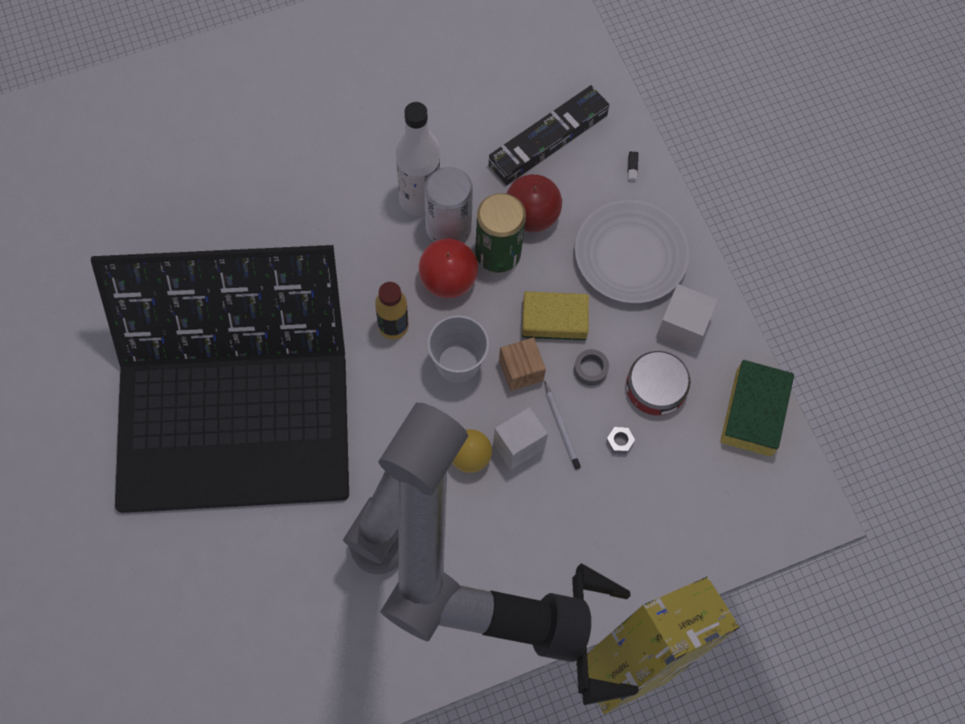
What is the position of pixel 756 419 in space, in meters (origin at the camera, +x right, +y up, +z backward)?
(0.367, -0.077, -1.709)

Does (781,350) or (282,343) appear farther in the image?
(781,350)

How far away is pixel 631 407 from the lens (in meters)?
1.753

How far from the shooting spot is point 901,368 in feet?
8.431

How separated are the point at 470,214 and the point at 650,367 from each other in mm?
328

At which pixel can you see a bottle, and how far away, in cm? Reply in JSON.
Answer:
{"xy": [416, 158], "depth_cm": 171.0}

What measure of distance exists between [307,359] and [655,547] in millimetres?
535

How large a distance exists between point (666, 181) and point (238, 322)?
0.659 m

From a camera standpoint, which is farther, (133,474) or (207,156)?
(207,156)

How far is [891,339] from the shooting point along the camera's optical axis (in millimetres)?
2592

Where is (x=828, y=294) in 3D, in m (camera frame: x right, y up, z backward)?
(0.712, 0.138, -2.625)

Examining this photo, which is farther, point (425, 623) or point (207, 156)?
point (207, 156)

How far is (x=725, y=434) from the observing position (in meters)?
1.705

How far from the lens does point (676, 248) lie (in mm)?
1826

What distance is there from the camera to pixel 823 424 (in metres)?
2.523

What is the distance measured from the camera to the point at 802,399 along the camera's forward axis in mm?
2541

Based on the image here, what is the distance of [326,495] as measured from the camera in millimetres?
1685

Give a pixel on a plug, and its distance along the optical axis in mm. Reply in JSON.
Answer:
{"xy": [633, 166], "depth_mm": 1874}

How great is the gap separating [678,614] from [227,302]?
73.7 cm
